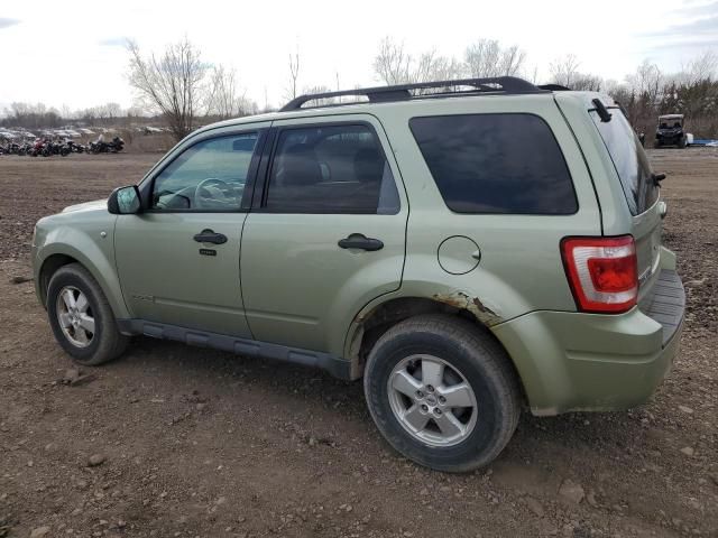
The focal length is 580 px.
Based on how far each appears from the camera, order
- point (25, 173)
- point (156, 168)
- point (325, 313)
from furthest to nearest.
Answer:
1. point (25, 173)
2. point (156, 168)
3. point (325, 313)

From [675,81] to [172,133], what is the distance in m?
40.2

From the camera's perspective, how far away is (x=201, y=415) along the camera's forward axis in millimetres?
3707

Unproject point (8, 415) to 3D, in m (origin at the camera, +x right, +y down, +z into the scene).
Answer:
(-2.27, 0.95, 3.76)

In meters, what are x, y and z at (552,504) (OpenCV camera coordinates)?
(0.93, 1.13, 2.79)

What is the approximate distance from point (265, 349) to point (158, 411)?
2.88 feet

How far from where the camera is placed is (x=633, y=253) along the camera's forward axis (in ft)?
8.41

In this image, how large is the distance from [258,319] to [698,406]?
2.77 meters

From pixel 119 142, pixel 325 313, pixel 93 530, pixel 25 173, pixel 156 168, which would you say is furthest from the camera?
pixel 119 142

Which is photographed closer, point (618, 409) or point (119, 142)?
point (618, 409)

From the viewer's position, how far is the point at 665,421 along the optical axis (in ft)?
11.3

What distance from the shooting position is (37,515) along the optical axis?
9.21 ft

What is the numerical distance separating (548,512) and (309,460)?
1.26 m

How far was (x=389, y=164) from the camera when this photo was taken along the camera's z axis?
301cm

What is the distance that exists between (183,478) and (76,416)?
1119mm

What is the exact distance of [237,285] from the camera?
3486 millimetres

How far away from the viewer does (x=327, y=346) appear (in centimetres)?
328

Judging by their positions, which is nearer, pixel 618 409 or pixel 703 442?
pixel 618 409

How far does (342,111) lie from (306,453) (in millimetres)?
1928

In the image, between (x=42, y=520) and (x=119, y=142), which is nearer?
(x=42, y=520)

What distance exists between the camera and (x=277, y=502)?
2863 millimetres

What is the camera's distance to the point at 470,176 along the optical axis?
282 cm

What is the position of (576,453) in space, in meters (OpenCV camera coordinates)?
(1.19, 1.01, 3.18)
